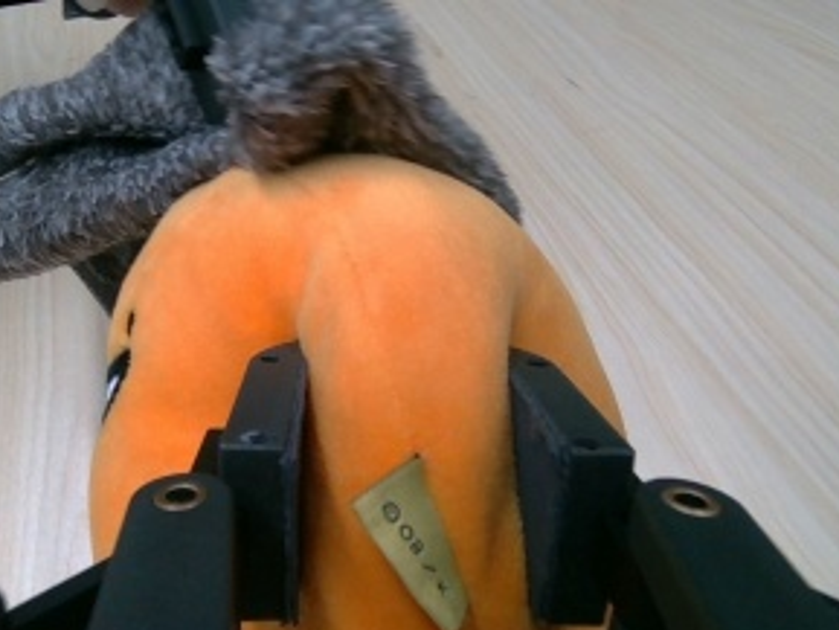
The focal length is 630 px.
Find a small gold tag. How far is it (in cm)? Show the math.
Position in the image: (416, 547)
Endpoints: (386, 478), (433, 621)
Apparent size = sqrt((433 - 386)^2 + (621 - 478)^2) = 151 px
Actual size: about 1.9 cm
Distance = focal length * actual size / apparent size = 630 * 1.9 / 151 = 7.9 cm
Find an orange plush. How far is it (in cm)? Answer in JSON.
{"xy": [373, 274], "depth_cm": 8.8}
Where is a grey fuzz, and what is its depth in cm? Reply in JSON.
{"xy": [140, 143], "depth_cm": 14.3}
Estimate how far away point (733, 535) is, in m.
0.061
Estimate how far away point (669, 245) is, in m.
0.265
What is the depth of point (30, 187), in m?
0.146
